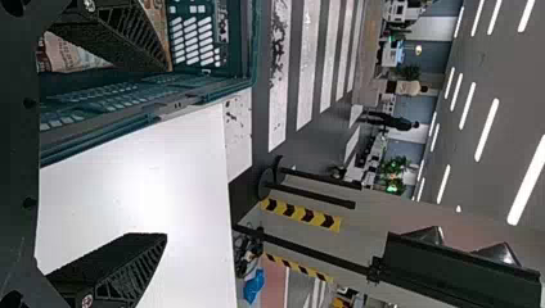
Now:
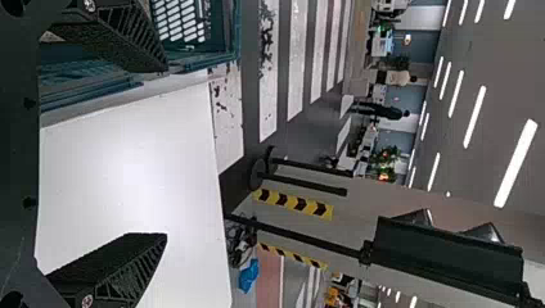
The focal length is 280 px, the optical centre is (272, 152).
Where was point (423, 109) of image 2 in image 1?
[433, 120]
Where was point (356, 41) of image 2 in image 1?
[367, 51]
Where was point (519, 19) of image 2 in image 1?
[534, 33]
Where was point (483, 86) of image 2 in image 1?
[496, 99]
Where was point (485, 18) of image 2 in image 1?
[498, 30]
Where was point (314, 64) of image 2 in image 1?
[324, 73]
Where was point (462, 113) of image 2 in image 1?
[473, 125]
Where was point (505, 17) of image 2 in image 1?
[520, 30]
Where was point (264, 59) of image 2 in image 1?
[274, 69]
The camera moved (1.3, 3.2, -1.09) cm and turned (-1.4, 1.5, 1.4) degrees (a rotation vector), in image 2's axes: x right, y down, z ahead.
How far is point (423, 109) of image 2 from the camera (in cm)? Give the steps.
Same point in image 1: (433, 120)
Lens distortion: small
With the camera's turn undone = (433, 120) rotated by (1.4, -1.5, -1.4) degrees = (423, 110)
Parallax in y = 110 - 109 = 1 px, too small to triangulate
Depth by eye ≈ 1297.5 cm
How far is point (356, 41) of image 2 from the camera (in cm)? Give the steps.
Same point in image 1: (367, 51)
Lens distortion: small
With the camera's turn undone = (367, 51) rotated by (1.4, -1.5, -1.4) degrees = (357, 42)
Parallax in x = 357 - 356 = 1 px, too small to triangulate
Depth by eye ≈ 647.1 cm
